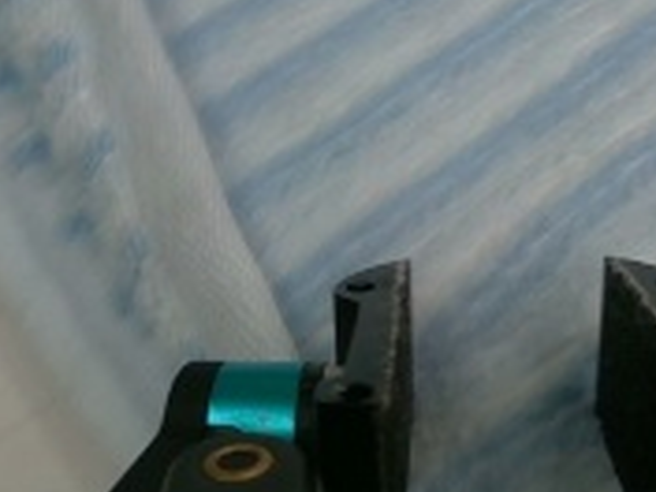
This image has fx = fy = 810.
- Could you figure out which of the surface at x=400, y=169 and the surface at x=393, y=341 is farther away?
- The surface at x=400, y=169
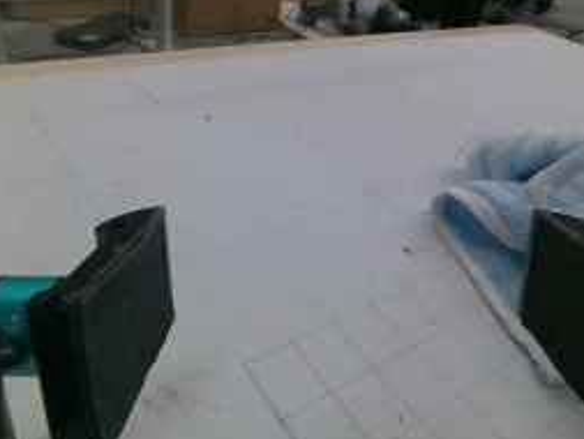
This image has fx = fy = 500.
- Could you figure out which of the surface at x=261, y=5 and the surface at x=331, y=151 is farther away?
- The surface at x=261, y=5
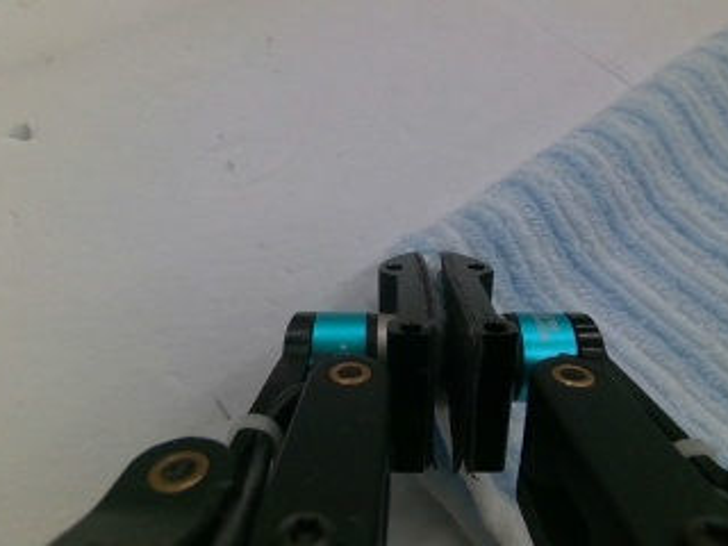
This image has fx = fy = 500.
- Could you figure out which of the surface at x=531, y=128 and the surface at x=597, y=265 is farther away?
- The surface at x=531, y=128
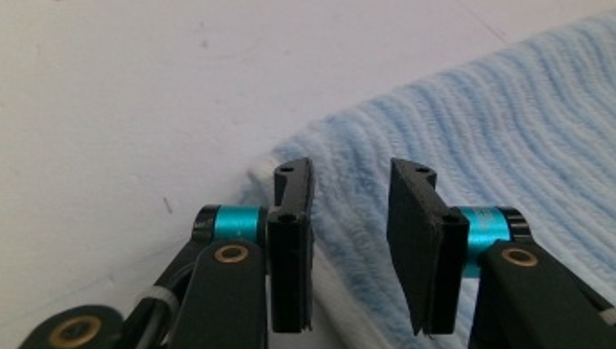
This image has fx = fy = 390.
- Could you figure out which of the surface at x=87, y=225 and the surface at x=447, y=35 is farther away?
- The surface at x=447, y=35
